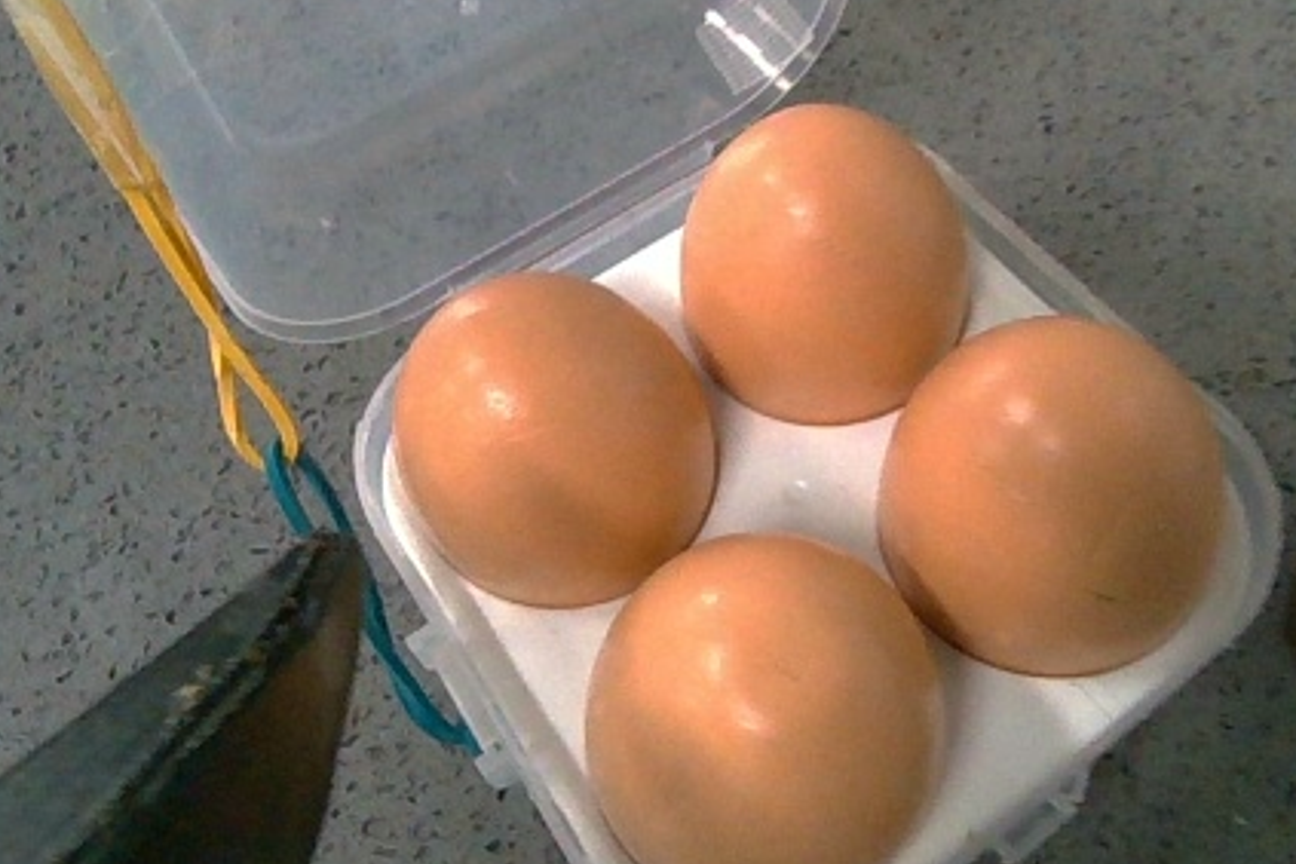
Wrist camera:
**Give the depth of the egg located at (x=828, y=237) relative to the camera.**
16.4 centimetres

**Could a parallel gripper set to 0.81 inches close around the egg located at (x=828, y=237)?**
No

